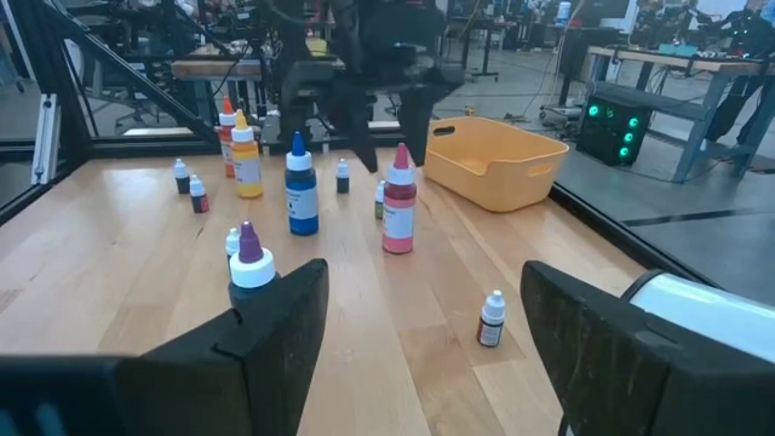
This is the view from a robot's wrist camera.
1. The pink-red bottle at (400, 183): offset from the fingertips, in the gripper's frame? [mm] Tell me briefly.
Shift 2 millimeters right, 53 millimeters down and 288 millimeters forward.
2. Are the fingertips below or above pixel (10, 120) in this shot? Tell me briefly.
The fingertips appear below pixel (10, 120) in the shot.
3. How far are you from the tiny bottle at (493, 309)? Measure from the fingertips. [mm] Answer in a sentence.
Right now, the tiny bottle at (493, 309) is 209 millimeters from the gripper tips.
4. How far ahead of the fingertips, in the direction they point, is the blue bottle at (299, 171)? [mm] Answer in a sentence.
The axial distance from the jaws to the blue bottle at (299, 171) is 316 millimeters.
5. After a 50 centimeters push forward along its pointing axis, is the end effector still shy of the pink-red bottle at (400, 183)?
No.
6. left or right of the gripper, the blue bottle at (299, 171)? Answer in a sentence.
In this image, the blue bottle at (299, 171) sits on the gripper's left.
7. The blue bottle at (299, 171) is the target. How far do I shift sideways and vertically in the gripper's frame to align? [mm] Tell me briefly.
Move the gripper 105 millimeters left and 48 millimeters down.
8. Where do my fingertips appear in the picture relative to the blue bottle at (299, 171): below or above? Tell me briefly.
The fingertips appear below the blue bottle at (299, 171) in the picture.
